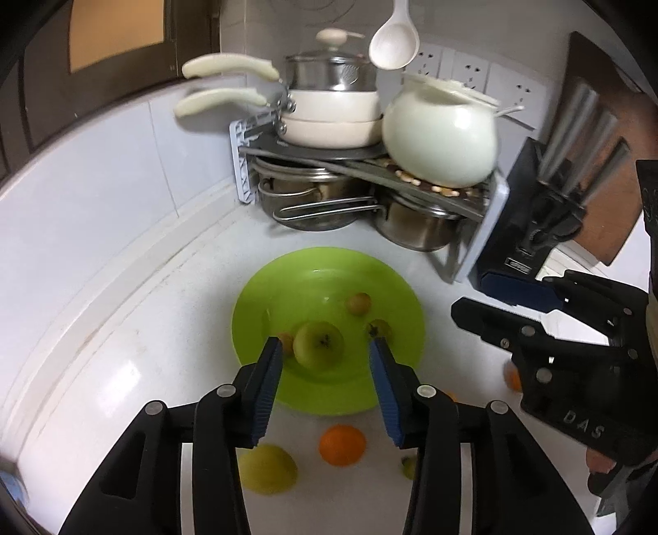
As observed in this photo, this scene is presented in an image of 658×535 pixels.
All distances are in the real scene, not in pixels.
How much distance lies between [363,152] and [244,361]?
0.30 meters

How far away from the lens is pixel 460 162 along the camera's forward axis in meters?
0.23

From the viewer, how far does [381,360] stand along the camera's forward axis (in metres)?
0.10

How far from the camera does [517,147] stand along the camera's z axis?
0.31 meters

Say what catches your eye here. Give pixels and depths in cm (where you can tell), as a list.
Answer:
- green apple (320,344): 22.5 cm
- white ladle (395,41)
- black knife block (539,214): 21.2 cm
- green plate (263,296): 30.1 cm
- yellow-green fruit (267,469): 14.9 cm
- white pot (442,136): 21.6 cm

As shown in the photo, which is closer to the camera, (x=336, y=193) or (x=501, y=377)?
(x=501, y=377)

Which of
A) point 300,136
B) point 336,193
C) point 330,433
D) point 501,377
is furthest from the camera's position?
point 336,193

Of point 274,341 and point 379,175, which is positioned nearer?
point 274,341

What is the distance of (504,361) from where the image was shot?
0.854 ft

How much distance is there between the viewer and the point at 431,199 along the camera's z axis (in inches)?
10.69

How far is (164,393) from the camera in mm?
219

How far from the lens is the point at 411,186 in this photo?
27.6cm

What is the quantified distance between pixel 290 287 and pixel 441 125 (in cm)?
26.3

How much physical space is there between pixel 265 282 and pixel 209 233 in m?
0.17

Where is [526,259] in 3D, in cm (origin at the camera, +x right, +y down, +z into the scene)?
(27.9, -2.6, 27.1)

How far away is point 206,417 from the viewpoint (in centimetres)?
6.1

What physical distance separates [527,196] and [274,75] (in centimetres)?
35.2

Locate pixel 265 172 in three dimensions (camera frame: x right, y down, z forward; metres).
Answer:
(-0.087, -0.152, 0.332)
